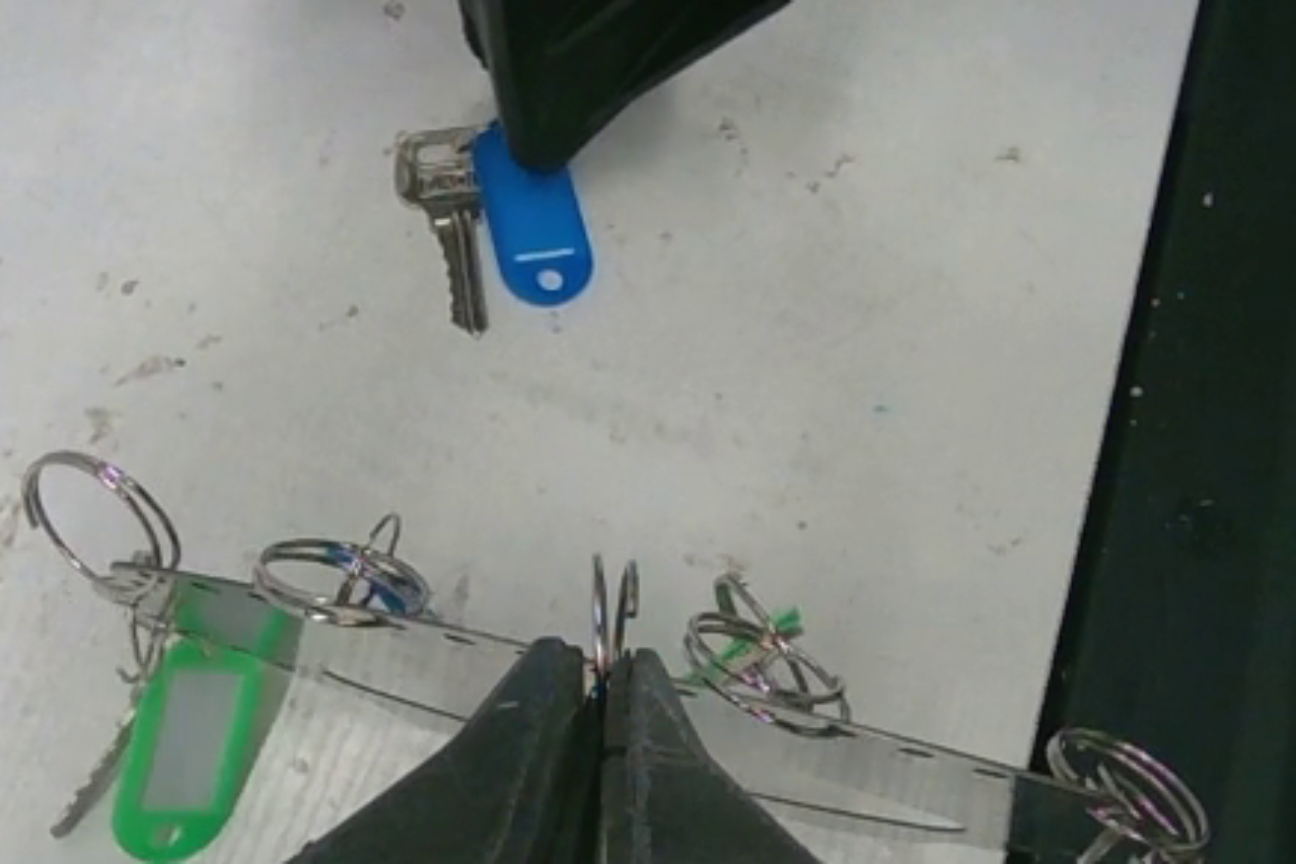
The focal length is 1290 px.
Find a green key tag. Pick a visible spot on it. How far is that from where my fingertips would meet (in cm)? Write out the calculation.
Where the fingertips would meet: pixel (599, 671), depth ≈ 14.9 cm
Green key tag: pixel (211, 693), depth ≈ 26.4 cm
Ahead = object depth − fingertip depth = 26.4 − 14.9 = 11.5 cm
Right of the fingertips ≈ -8.4 cm
Down from the fingertips ≈ 1.8 cm
Total distance = √(ahead² + right² + down²) = √(11.5² + (-8.4)² + 1.8²) = 14.4 cm
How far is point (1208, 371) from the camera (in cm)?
30.6
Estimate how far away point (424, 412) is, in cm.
28.6
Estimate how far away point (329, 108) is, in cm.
30.5
